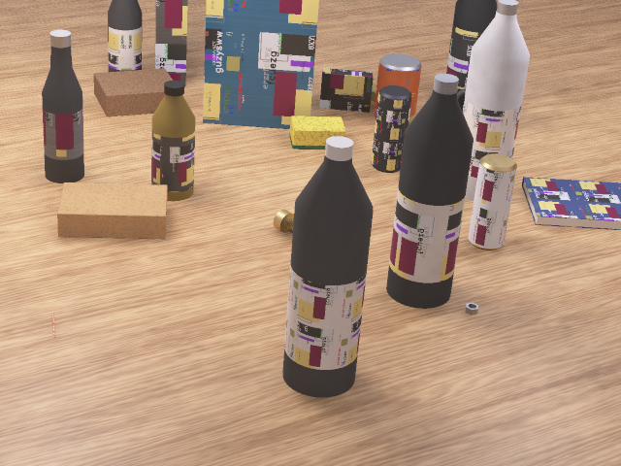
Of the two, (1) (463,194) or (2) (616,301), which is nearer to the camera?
(1) (463,194)

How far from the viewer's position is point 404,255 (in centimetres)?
160.0

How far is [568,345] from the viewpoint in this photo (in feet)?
5.161

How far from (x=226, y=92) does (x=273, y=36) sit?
0.423ft

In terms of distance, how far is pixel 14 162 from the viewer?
1918 mm

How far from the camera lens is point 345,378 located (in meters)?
1.439

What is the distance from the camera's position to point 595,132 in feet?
7.169

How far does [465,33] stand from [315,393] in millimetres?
949

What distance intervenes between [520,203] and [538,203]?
3.8cm

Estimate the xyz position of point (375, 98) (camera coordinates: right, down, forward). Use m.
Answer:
(0.118, -0.246, 2.233)

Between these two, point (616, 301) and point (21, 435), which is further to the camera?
point (616, 301)

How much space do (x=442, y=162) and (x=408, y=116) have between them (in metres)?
0.432

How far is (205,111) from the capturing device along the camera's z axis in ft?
6.852

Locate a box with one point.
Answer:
[113, 211]

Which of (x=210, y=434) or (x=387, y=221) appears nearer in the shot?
(x=210, y=434)

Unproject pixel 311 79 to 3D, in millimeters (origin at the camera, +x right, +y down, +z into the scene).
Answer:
(2, -259, 2057)

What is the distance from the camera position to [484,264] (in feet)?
5.711

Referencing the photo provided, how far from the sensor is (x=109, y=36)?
2163 mm

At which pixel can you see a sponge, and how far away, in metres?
[314,131], 2.021 metres
